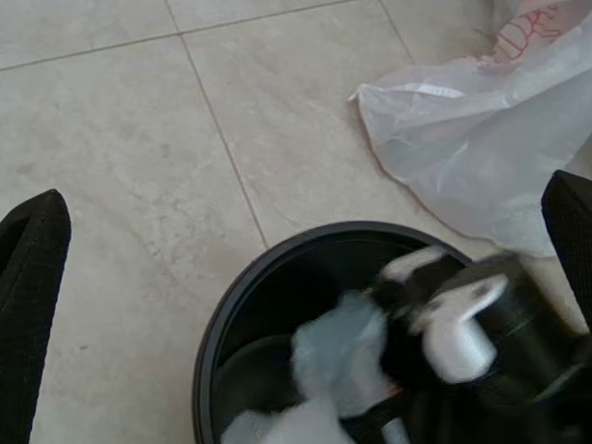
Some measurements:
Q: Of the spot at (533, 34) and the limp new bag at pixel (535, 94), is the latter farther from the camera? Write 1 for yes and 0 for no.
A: 0
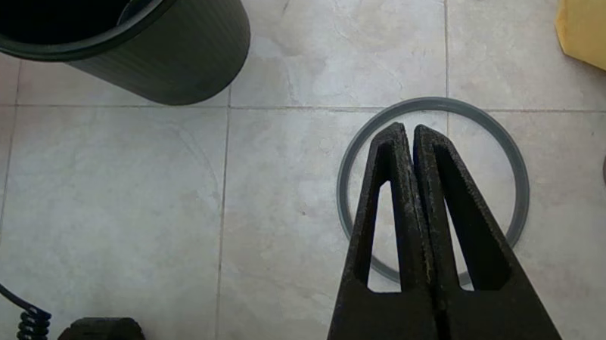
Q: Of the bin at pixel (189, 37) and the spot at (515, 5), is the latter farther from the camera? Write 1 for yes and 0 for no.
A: 1
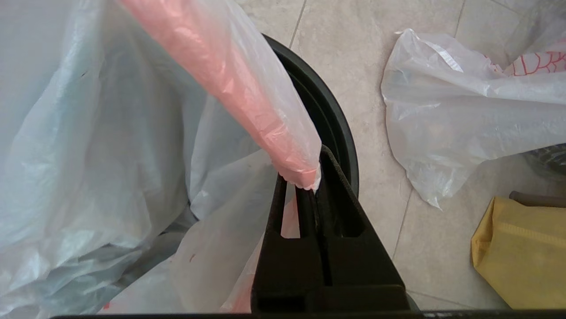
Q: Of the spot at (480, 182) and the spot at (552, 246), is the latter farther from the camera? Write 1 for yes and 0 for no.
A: 0
